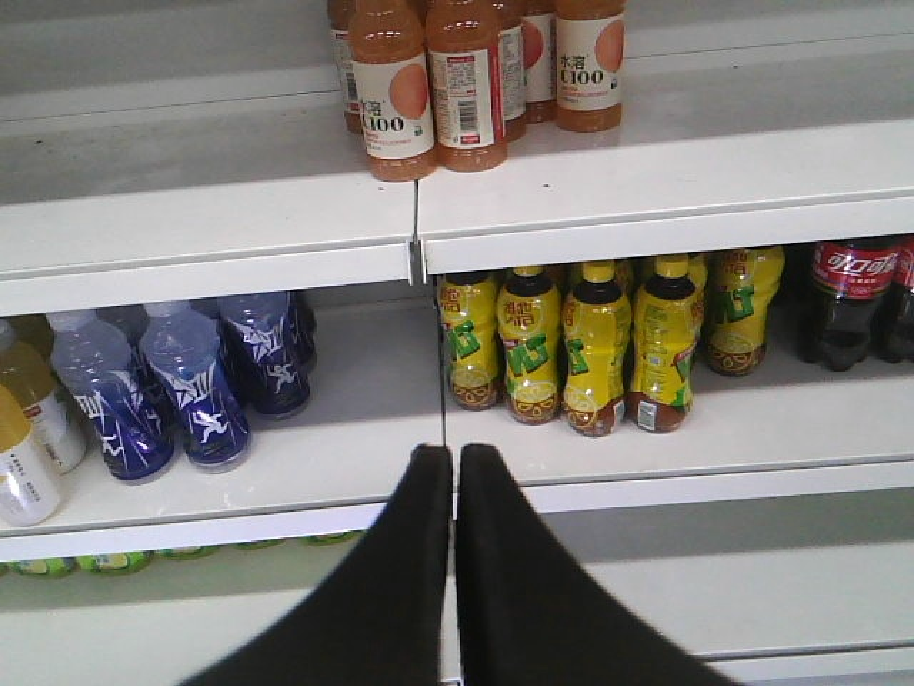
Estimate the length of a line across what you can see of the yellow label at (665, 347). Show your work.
Physical size ≈ 5.4 cm
Endpoints: (636, 344), (693, 350)
Size in the image = √((693 - 636)² + (350 - 344)²) = 57 px
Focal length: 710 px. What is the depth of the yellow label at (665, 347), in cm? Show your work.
Distance = focal length · physical size / size in the image = 710 · 5.4 / 57 = 67.3 cm
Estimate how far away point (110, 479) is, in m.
0.775
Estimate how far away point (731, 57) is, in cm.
81.2
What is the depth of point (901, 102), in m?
0.680
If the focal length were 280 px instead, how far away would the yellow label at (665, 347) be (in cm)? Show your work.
Distance = focal length · physical size / size in the image = 280 · 5.4 / 57 = 26.5 cm
